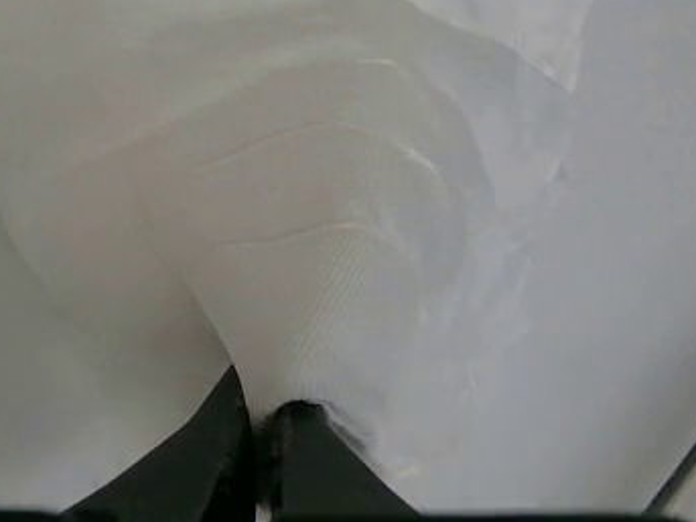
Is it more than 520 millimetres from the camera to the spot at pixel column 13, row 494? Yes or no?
no

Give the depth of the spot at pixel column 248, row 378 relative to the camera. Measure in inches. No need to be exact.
5 inches

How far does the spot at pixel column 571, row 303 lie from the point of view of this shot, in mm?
486 millimetres

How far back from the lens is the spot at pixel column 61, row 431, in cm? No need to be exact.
32 centimetres

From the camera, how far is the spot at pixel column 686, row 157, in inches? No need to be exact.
21 inches

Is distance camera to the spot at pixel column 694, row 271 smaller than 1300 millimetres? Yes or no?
yes

